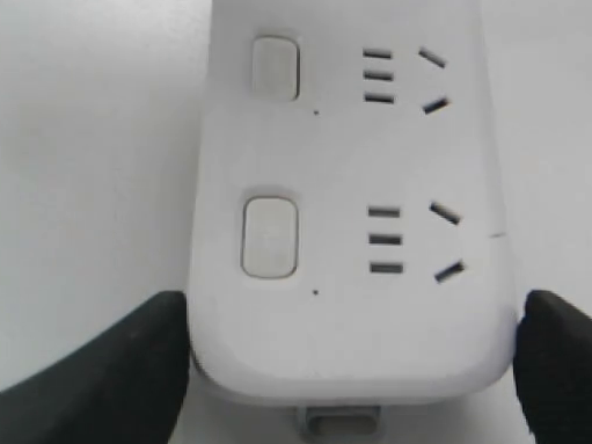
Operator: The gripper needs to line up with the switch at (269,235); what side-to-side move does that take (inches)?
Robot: 0.7 inches to the left, roughly.
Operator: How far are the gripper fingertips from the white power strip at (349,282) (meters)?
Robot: Close to 0.021 meters.
